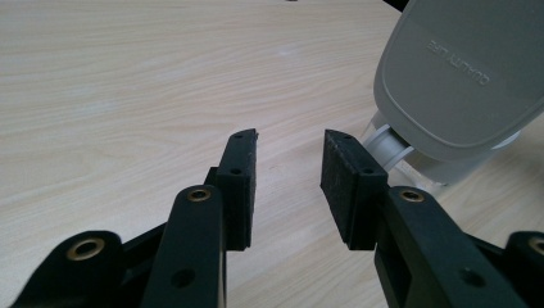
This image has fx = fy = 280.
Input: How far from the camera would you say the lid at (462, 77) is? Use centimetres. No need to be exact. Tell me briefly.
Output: 13 centimeters or so.
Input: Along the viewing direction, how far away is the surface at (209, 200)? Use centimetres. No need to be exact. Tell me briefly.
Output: The camera is 7 centimeters from the surface at (209, 200).
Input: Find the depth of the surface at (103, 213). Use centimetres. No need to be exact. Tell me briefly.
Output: Somewhere near 19 centimeters.
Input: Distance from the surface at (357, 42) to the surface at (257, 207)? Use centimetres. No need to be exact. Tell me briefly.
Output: Roughly 36 centimeters in a straight line.
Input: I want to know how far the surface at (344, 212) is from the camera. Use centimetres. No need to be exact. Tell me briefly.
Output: Approximately 9 centimeters.
